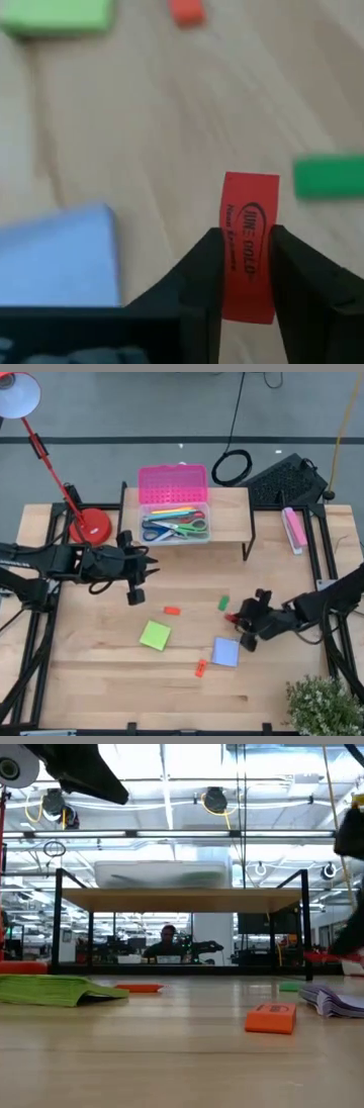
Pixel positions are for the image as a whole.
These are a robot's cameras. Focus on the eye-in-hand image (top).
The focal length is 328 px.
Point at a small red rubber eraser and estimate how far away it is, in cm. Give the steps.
Pixel: (248, 246)
Edge pixels: (245, 322), (250, 173)
Apparent size = √((250 − 245)² + (322 − 173)²) = 149 px
Physical size ≈ 5.0 cm
Distance = focal length × physical size / apparent size = 328 × 5.0 / 149 = 11.0 cm
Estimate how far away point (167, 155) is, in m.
0.176
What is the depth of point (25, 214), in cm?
17.1
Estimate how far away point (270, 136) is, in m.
0.172
